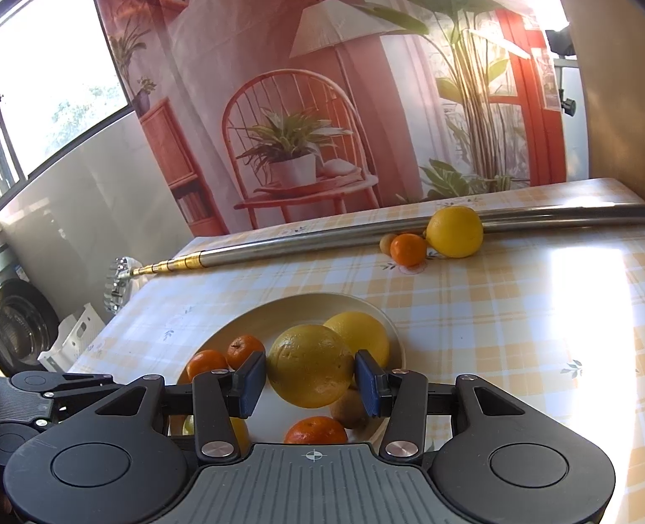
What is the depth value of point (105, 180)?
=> approx. 109.6 centimetres
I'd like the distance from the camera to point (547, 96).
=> approx. 48.7 centimetres
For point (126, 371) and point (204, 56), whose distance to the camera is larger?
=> point (204, 56)
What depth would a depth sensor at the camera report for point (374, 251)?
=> approx. 38.6 centimetres
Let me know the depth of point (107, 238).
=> approx. 118.3 centimetres
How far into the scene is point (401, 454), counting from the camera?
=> approx. 5.3 centimetres
